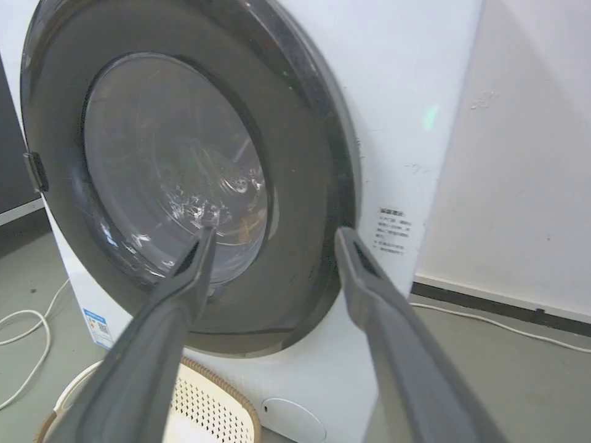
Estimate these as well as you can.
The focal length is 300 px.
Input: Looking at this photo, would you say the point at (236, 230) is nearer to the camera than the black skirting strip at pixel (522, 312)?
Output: yes
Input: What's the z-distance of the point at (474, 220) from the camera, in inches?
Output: 31.3 in
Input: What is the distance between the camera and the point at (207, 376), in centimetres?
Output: 50.1 cm
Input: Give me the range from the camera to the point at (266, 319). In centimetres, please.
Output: 35.2 cm
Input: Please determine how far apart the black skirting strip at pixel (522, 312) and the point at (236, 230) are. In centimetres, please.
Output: 84.7 cm
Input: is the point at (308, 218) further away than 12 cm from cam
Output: yes
